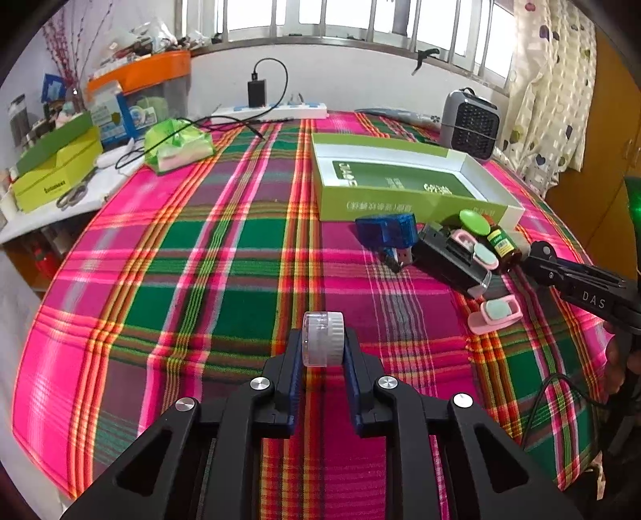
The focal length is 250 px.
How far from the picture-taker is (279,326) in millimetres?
143

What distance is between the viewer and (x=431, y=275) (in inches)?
6.94

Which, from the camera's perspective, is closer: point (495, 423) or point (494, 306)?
point (495, 423)

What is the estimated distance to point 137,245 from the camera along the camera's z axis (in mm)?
183

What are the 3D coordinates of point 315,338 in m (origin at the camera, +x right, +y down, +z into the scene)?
(-0.002, 0.030, 0.108)

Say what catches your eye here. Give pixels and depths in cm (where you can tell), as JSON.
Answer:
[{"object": "power strip", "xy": [272, 109], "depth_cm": 42.9}, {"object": "green bag", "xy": [176, 144], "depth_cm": 25.4}, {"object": "small clear plastic jar", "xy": [322, 339]}]

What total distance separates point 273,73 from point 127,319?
712 mm

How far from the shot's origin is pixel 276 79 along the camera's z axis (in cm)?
53.9

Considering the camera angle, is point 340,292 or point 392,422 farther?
point 340,292

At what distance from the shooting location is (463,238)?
0.182 m

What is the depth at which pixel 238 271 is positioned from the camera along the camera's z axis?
16.9cm

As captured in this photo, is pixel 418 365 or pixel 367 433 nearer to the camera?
pixel 367 433

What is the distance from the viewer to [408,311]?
0.505 ft

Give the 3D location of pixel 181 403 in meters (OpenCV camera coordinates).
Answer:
(-0.044, 0.041, 0.061)

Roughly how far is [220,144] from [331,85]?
1.475 ft

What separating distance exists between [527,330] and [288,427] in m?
0.195

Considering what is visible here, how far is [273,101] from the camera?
23.14 inches

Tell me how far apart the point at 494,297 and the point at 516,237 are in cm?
8.1
